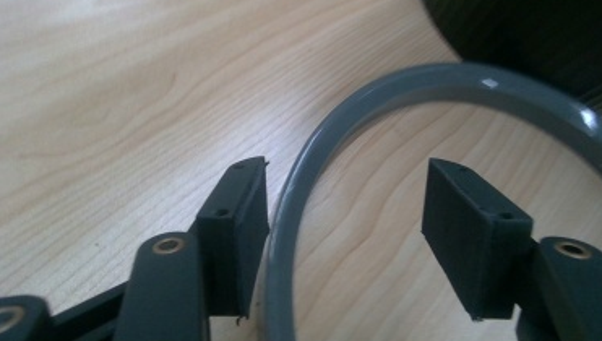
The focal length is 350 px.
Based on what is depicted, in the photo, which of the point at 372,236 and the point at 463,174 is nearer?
the point at 463,174

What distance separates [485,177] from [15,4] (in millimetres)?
267

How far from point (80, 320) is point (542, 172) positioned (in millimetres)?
237

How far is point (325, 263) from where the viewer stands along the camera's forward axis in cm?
16.1

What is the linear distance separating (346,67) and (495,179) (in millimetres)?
109

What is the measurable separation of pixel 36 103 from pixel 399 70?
0.179m

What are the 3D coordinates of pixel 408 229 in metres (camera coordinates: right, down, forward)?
(0.054, 0.030, 0.175)

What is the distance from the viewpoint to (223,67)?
7.59 inches

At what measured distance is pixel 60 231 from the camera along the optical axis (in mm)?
146

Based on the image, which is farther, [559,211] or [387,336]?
[559,211]

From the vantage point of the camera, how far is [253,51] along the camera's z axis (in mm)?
201

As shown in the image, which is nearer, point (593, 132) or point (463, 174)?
point (463, 174)

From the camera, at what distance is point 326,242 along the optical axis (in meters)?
0.165

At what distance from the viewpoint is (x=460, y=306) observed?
0.540 feet

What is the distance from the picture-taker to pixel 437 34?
0.239 meters

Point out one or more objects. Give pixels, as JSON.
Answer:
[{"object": "ring", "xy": [296, 211]}]

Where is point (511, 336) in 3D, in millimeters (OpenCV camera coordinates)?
(101, 80, 163)

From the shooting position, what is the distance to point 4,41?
0.571 feet
